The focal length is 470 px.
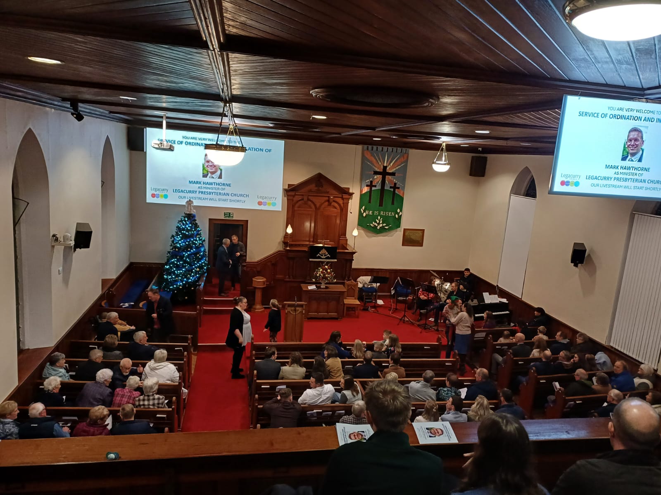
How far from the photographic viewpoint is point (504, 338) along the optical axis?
27.9 ft

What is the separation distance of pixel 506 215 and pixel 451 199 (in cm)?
177

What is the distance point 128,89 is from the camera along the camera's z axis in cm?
441

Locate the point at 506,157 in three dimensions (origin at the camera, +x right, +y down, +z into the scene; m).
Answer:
(4.45, -2.28, 11.84)

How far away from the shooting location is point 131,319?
8281 mm

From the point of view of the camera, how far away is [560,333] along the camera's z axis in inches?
343

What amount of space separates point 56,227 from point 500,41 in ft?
20.6

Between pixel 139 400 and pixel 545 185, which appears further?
pixel 545 185

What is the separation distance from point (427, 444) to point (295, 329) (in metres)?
6.29

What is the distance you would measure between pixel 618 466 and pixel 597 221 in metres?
8.07

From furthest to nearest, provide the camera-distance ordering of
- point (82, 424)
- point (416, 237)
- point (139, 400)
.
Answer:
point (416, 237), point (139, 400), point (82, 424)

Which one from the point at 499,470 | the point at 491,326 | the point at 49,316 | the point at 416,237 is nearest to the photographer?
the point at 499,470

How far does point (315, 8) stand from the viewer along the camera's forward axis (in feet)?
6.39

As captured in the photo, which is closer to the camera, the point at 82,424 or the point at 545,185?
the point at 82,424

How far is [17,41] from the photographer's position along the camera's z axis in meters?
2.65

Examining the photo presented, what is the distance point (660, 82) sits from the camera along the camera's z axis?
2.94m

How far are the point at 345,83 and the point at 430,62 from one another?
0.83m

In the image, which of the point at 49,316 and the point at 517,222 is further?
the point at 517,222

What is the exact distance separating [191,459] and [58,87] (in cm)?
393

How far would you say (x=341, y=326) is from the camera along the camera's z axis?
10.5 metres

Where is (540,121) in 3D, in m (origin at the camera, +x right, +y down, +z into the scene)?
(2.25, -1.35, 5.02)

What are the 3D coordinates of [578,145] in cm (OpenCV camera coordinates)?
(170, -70, 320)

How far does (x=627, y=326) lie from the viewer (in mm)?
7957
